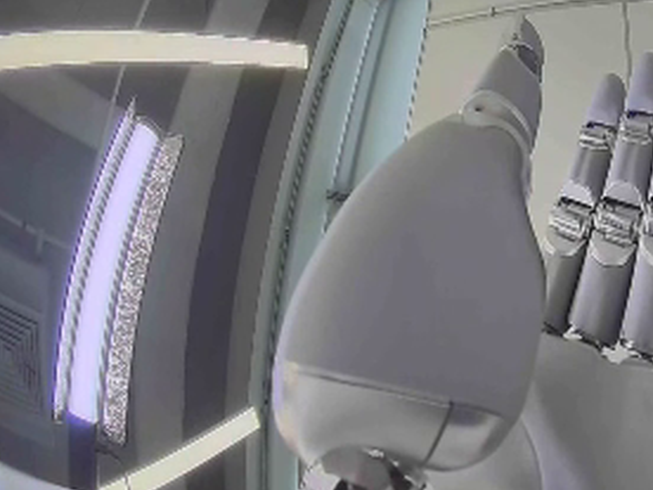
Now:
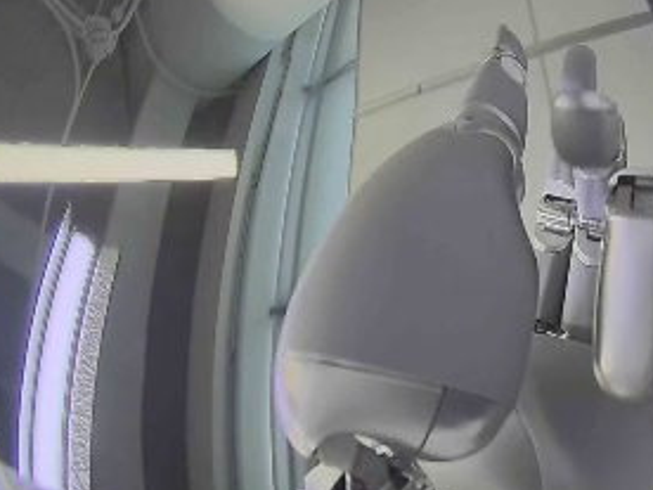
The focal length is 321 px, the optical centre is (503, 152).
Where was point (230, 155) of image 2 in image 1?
[302, 47]
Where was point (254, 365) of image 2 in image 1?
[304, 247]
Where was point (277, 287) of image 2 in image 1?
[337, 176]
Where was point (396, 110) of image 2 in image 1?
[470, 26]
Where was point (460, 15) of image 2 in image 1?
out of view
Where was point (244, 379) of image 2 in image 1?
[294, 259]
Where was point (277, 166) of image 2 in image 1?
[347, 63]
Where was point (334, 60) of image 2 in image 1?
out of view
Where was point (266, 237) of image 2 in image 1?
[329, 129]
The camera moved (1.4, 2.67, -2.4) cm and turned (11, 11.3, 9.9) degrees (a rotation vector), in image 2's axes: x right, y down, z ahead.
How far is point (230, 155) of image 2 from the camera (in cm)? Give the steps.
In image 1: (302, 47)
Lens distortion: too large to triangulate
Depth by eye: about 126.3 cm
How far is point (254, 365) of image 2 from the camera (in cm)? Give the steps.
In image 1: (304, 247)
Lens distortion: too large to triangulate
Depth by eye: about 138.4 cm
